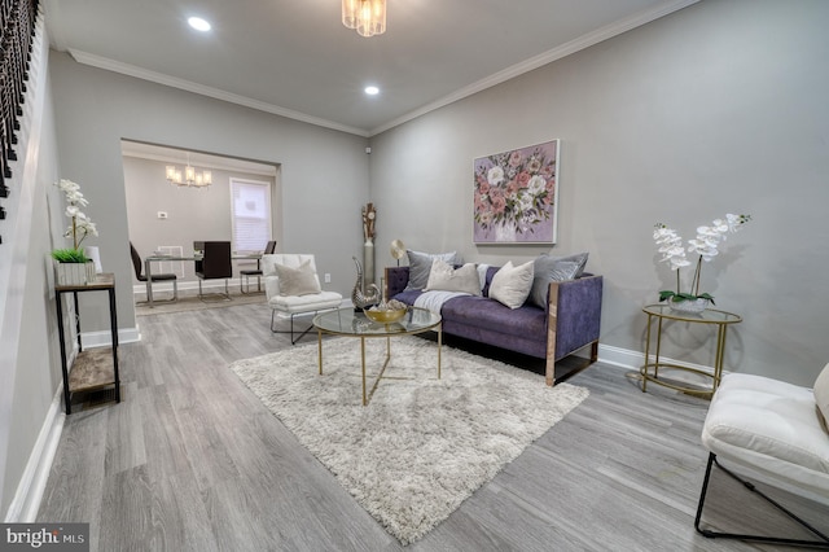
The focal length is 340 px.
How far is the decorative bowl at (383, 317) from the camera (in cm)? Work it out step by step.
Opposite edges: (363, 313), (405, 314)
Physical size ~ 27.5 cm
Size in the image = sqrt((405 - 363)**2 + (314 - 313)**2) = 42 px
Distance from the camera = focal length * physical size / size in the image = 340 * 27.5 / 42 = 222.6 cm
